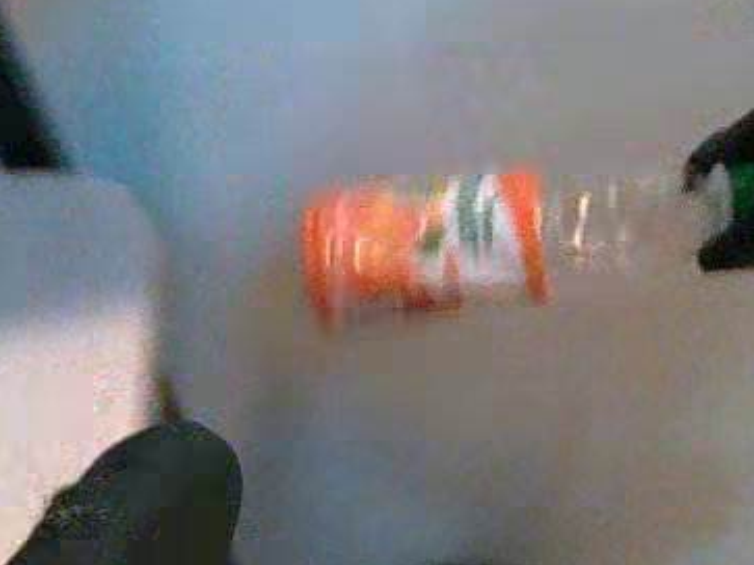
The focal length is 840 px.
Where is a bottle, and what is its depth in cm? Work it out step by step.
Pixel: (451, 241)
Edge pixels: (303, 256), (727, 214)
Size in the image = √((727 - 303)² + (256 - 214)²) = 426 px
True size ≈ 17.0 cm
Distance from the camera = focal length × true size / size in the image = 840 × 17.0 / 426 = 33.5 cm
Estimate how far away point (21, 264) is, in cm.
28.1
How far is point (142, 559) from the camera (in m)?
0.072
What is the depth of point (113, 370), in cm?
25.0
